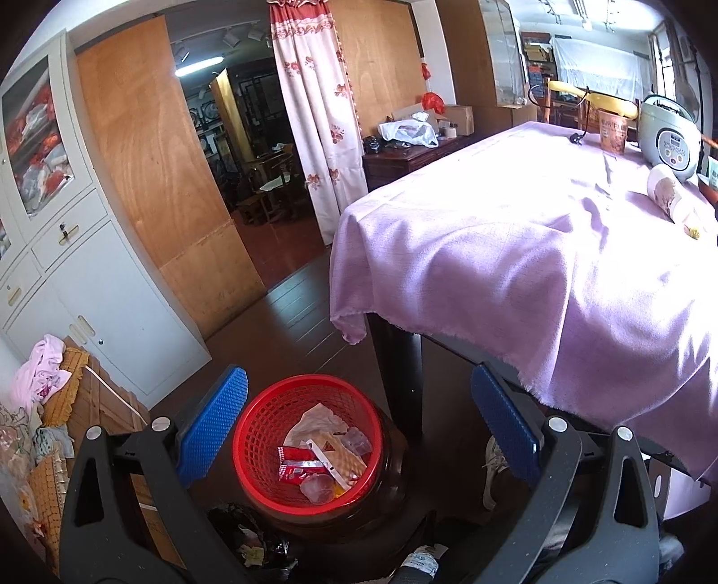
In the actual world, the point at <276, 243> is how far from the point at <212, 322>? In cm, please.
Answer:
108
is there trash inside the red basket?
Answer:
Yes, there are wrappers and other scraps in it.
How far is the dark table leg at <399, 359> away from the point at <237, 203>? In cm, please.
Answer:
325
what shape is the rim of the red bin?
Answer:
round
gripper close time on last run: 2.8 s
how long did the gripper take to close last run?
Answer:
2.8 s
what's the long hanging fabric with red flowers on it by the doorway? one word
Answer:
Curtain
